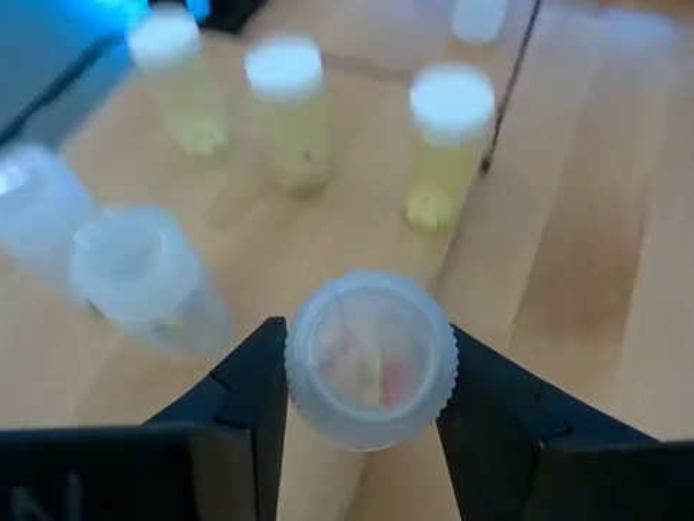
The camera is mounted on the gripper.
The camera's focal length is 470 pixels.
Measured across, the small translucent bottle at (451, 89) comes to 2.4 centimetres.
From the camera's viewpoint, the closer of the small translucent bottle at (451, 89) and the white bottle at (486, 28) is the small translucent bottle.
